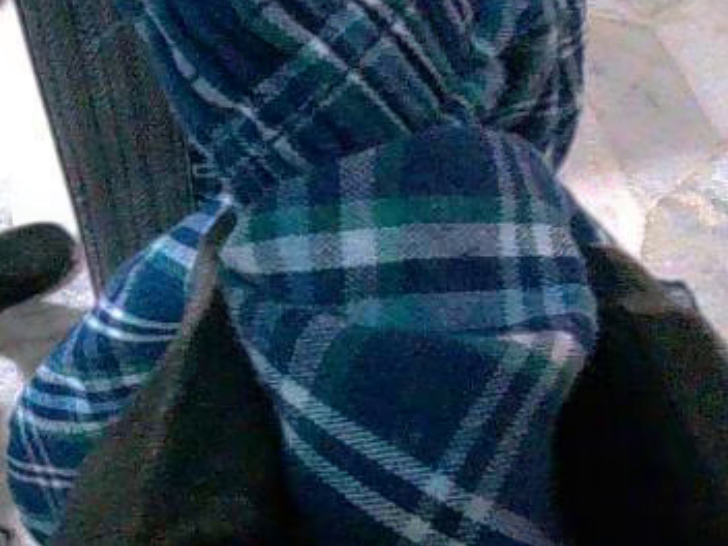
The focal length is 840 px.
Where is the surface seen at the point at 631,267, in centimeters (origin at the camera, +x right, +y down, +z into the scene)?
(2.3, 0.0, 7.1)

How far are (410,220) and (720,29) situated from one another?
98.6cm

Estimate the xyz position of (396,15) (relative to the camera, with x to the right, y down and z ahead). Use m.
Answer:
(0.003, -0.022, 0.071)

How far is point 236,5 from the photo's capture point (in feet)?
0.228

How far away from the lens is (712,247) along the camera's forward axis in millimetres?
841

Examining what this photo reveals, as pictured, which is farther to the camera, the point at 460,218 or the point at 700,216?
the point at 700,216

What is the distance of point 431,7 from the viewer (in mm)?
74

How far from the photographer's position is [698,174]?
2.849 feet

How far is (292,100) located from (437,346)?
0.96 inches

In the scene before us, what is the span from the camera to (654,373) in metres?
0.062

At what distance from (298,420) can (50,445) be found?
0.188ft

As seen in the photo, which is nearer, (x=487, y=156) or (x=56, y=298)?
(x=487, y=156)

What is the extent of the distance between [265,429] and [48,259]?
739mm

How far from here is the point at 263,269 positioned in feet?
0.238

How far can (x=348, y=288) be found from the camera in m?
0.069

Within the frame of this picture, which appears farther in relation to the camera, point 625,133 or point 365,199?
point 625,133

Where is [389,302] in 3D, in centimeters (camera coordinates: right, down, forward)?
(0.2, 0.2, 6.8)

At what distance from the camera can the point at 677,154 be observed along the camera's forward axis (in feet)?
2.867

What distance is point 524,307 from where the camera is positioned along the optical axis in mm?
67
